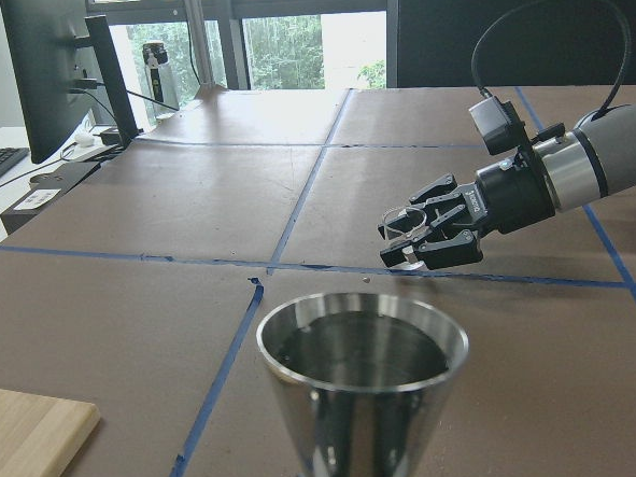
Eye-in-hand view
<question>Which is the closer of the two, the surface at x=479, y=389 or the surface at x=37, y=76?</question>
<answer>Should be the surface at x=479, y=389.</answer>
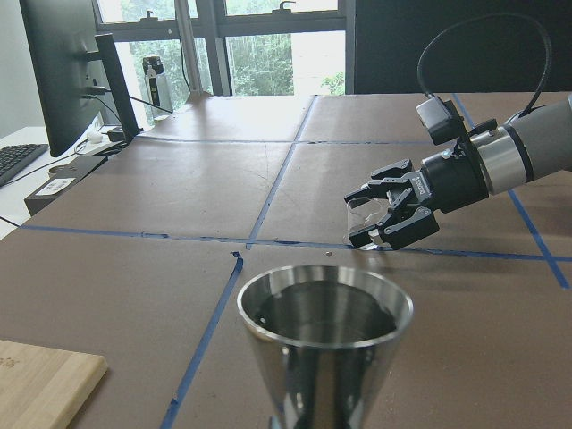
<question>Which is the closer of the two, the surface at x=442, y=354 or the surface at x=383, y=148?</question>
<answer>Should be the surface at x=442, y=354.</answer>
